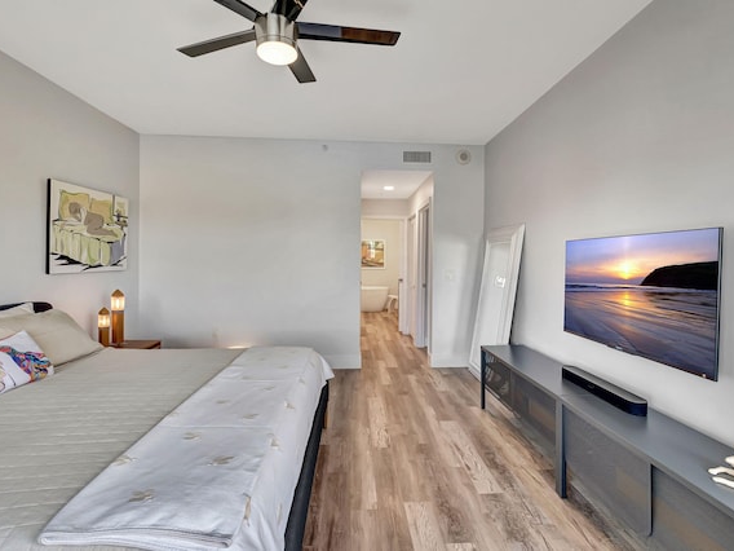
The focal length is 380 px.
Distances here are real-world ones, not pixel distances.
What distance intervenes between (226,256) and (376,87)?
2.54 meters

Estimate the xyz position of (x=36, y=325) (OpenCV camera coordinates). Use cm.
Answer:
(-209, 31, 244)

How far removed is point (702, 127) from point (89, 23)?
338cm

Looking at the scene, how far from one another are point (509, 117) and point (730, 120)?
2204 millimetres

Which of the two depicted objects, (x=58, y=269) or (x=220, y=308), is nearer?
(x=58, y=269)

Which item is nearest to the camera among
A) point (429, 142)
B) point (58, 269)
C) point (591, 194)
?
point (591, 194)

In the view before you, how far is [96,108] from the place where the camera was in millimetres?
3583

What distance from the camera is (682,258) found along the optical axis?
1.73 metres

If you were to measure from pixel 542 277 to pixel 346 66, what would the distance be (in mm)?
2285

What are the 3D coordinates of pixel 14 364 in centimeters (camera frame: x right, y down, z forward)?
(-185, 46, 203)

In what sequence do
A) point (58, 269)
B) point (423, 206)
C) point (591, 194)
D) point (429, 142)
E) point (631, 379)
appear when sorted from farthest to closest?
point (423, 206), point (429, 142), point (58, 269), point (591, 194), point (631, 379)

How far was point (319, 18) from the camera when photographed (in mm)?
2247

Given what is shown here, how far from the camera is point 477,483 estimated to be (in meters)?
2.22

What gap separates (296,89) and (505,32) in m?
1.66

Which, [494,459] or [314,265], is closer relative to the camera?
[494,459]

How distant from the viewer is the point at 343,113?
3560 mm

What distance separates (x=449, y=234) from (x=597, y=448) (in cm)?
302

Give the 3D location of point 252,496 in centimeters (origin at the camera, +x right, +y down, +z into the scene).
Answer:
(-33, 64, 111)

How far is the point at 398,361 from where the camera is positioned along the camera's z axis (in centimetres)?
487

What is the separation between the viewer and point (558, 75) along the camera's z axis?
9.12ft

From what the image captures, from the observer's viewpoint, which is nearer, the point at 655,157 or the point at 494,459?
the point at 655,157

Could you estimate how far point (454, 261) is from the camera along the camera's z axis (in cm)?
455

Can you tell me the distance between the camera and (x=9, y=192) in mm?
2715
